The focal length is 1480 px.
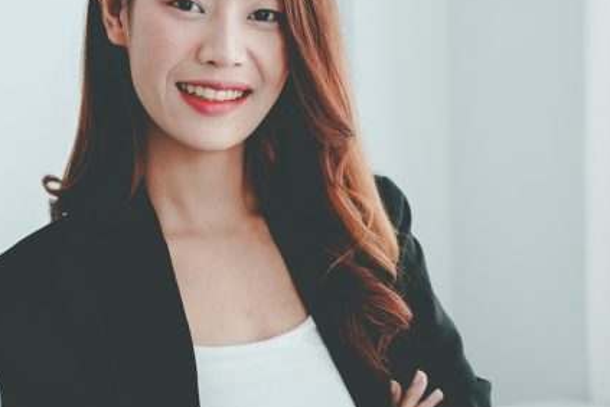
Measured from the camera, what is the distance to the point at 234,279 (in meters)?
1.81

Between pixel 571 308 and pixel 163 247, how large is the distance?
138cm

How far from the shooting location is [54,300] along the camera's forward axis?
1699 mm

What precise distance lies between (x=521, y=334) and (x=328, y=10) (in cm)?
137

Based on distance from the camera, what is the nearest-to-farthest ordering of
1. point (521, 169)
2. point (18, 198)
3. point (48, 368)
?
point (48, 368) → point (18, 198) → point (521, 169)

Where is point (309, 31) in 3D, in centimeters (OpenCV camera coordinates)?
(1, -20, 179)

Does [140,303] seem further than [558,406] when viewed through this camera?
No

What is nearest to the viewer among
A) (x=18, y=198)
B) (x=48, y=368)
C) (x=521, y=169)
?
(x=48, y=368)

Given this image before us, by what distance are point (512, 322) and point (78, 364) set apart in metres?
1.51

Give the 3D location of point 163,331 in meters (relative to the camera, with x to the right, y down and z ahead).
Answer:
(-0.16, 0.14, 1.69)

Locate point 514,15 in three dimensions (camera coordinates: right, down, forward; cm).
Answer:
(42, -38, 301)

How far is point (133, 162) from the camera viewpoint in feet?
5.99

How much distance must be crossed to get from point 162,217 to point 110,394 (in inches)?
10.6

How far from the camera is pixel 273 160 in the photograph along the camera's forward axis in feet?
6.21

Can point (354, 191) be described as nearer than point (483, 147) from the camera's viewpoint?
Yes

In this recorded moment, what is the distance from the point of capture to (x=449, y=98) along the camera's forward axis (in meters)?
3.11

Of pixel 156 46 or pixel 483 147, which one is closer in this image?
pixel 156 46

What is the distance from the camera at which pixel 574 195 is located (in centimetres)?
294

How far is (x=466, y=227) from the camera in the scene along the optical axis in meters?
3.10

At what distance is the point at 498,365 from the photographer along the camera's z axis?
3.05 metres

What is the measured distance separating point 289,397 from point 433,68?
1468 millimetres

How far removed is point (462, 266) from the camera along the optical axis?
311 cm

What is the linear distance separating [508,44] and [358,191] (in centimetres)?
122
